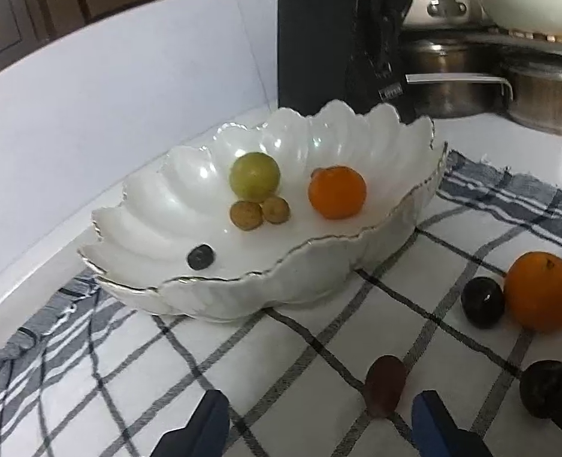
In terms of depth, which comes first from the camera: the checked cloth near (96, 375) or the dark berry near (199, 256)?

The checked cloth

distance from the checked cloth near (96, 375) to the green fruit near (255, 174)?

212 mm

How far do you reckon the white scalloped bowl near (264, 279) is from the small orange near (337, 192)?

129 mm

